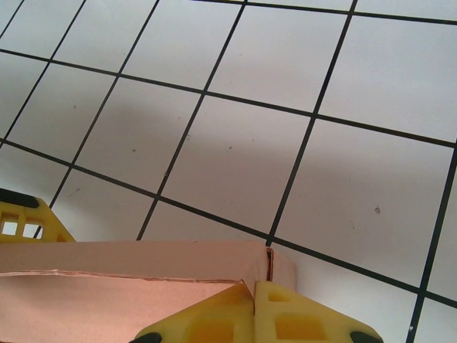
* **the cardboard located at [72, 295] left/right of gripper:** left
* **tool tip to the cardboard located at [72, 295] along axis:** 0.7 inches
